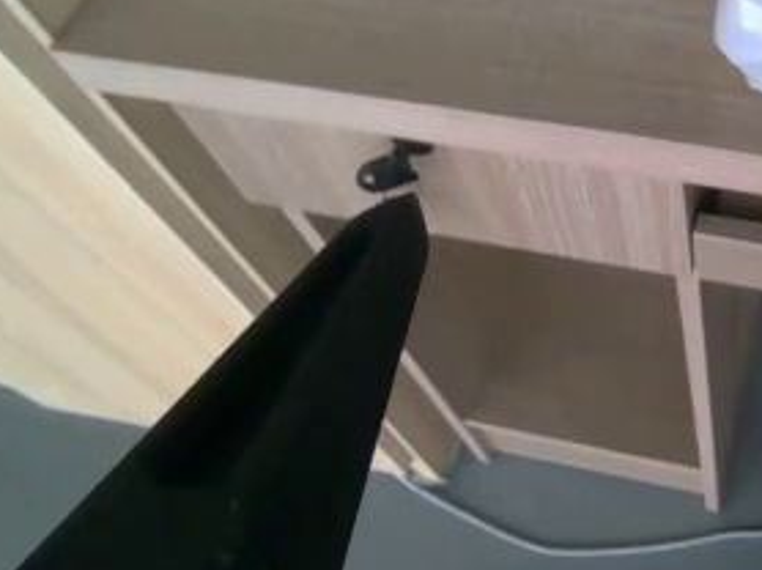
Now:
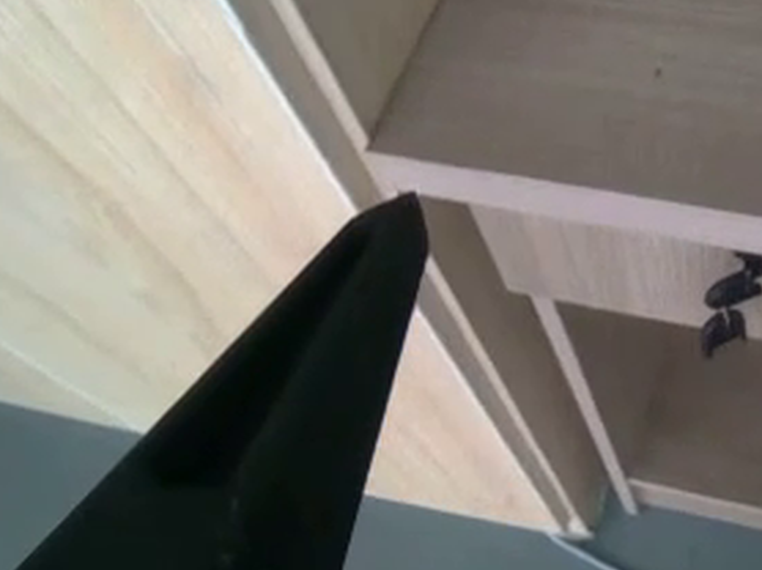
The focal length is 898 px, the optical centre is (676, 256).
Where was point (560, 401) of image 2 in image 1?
hidden
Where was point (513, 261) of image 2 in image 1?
[235, 166]
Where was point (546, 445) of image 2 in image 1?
hidden
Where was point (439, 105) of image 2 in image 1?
[116, 8]
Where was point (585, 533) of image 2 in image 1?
[435, 478]
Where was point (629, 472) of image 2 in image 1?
[462, 413]
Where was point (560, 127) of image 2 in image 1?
[216, 25]
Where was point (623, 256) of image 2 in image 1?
[312, 153]
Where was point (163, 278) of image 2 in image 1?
out of view
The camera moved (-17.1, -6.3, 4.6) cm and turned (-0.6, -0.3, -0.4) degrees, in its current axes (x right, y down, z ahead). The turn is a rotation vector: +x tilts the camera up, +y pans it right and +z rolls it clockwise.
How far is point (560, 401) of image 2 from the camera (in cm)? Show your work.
In image 1: hidden, so can't triangulate
Depth: about 74.1 cm
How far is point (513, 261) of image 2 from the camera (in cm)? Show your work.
In image 1: (235, 166)
Lens distortion: small
Corrected for the turn = (235, 166) rotated by (0.6, 0.3, 0.4) degrees = (241, 154)
Parallax in x = 241 - 513 = -272 px
Pixels from centre = 241 - 676 = -435 px
Depth = (focal length * move right - pixels from centre * move ahead) / parallax = (898 * (-17.1) - (-435) * 4.6) / (-272) = (-15355.8 - (-2001)) / (-272) = -13354.8 / (-272) = 49.1 cm
